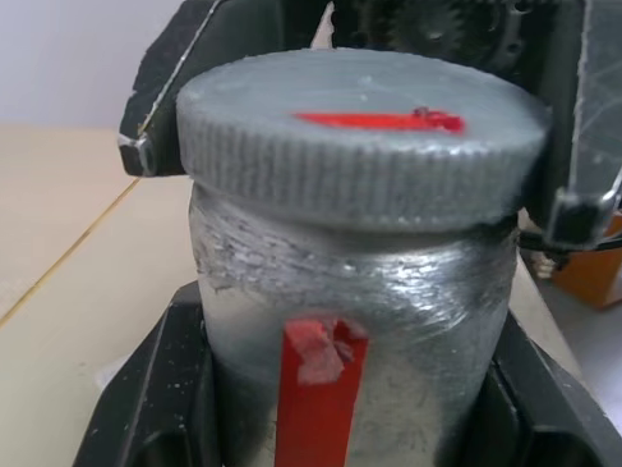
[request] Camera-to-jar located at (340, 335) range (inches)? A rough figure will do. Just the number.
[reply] 2
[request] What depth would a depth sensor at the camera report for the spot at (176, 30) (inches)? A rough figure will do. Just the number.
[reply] 3
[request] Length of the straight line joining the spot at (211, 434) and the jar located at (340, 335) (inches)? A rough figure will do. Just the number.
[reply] 1
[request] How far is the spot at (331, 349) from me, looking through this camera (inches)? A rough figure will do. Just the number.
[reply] 2
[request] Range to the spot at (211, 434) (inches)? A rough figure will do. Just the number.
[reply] 3
